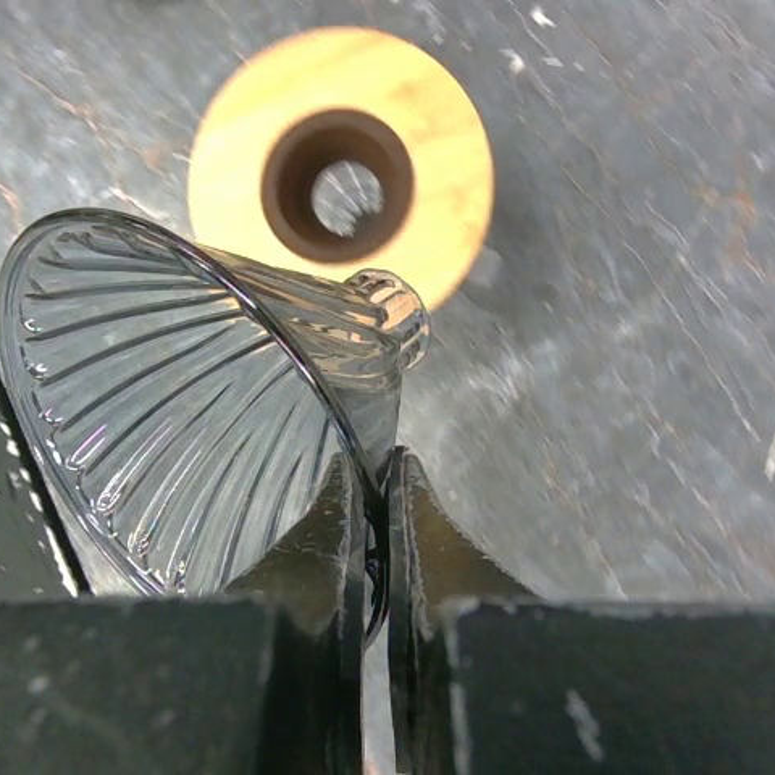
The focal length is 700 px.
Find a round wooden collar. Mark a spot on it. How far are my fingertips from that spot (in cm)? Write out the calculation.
Where the fingertips would meet: at (381, 468), depth ≈ 15.0 cm
Round wooden collar: at (343, 96), depth ≈ 26.7 cm
Forward = object depth − fingertip depth = 26.7 − 15.0 = 11.7 cm
Right of the fingertips ≈ -1.6 cm
Down from the fingertips ≈ -13.0 cm
Distance = √(forward² + right² + down²) = √(11.7² + (-1.6)² + (-13.0)²) = 17.6 cm
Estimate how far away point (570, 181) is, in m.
0.350
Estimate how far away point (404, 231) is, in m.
0.268
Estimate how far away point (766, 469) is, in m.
0.347
